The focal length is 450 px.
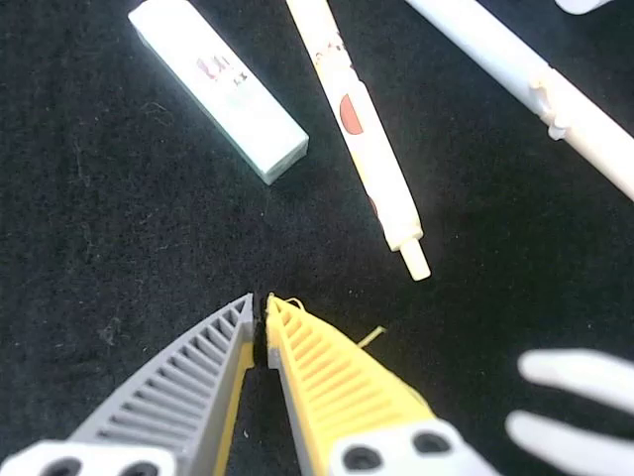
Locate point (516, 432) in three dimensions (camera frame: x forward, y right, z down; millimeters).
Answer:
(142, 63, 62)

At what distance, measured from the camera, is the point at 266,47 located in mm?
173

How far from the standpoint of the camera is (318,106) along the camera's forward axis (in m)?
0.167

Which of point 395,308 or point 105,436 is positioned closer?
point 105,436

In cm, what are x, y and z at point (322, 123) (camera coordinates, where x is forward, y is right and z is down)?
(16.6, 0.2, -4.2)

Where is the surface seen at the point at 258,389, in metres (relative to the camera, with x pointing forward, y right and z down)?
(0.140, -0.018, 0.048)

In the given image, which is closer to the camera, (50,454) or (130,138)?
(50,454)

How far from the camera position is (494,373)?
14.5 centimetres

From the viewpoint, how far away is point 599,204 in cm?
15.0

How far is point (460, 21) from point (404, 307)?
0.100 m

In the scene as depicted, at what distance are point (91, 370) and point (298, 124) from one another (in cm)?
11.4

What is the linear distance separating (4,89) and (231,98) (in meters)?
0.102

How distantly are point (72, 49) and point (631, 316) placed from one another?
227 mm

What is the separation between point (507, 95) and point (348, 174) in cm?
6.3

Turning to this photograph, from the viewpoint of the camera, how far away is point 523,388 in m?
0.144

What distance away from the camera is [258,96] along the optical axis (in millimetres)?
155

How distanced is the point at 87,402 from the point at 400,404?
11.8cm

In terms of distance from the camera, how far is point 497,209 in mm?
154

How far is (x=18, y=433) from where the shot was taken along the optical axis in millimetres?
155

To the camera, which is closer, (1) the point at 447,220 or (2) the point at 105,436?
(2) the point at 105,436

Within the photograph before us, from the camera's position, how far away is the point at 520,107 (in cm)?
15.9
